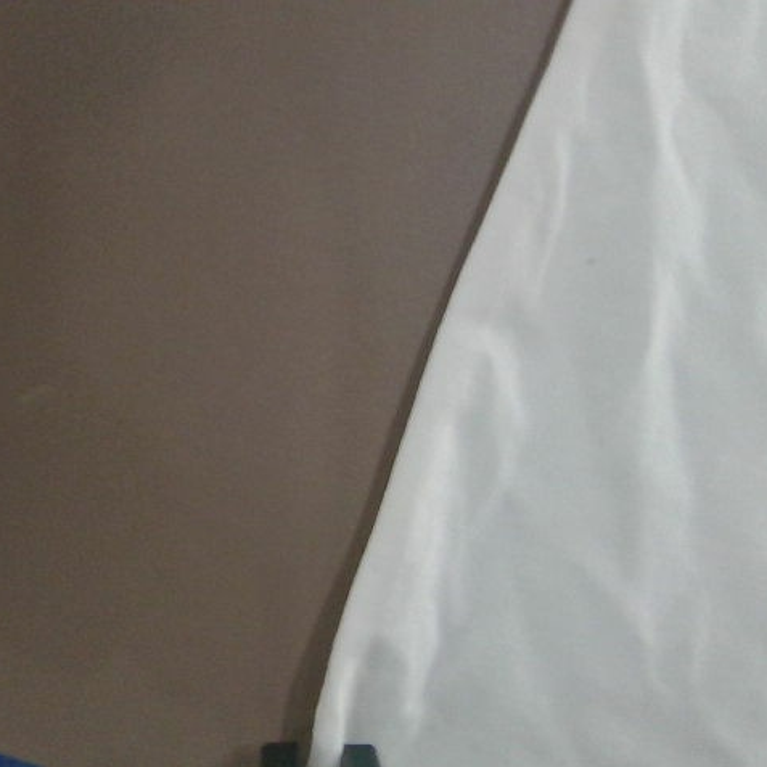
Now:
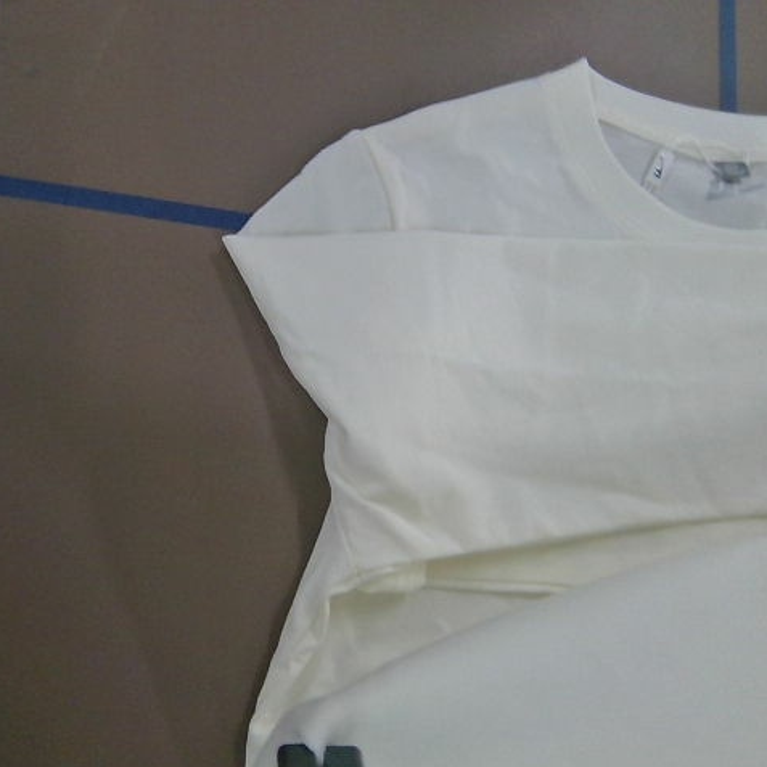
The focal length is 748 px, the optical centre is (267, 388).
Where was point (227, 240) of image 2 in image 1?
out of view
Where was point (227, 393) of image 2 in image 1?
out of view
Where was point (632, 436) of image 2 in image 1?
out of view
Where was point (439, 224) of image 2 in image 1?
out of view
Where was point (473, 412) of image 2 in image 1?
out of view
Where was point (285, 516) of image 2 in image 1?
out of view
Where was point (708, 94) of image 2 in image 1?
out of view
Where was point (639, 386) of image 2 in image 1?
out of view
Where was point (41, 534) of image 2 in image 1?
out of view
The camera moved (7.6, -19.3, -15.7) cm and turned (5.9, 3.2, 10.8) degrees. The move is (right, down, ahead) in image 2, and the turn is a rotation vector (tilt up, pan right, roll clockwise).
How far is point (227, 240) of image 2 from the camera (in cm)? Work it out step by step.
Match in image 1: out of view, so can't triangulate
Depth: about 36.2 cm
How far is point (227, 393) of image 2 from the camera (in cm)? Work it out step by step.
Match in image 1: out of view, so can't triangulate
Depth: about 35.6 cm
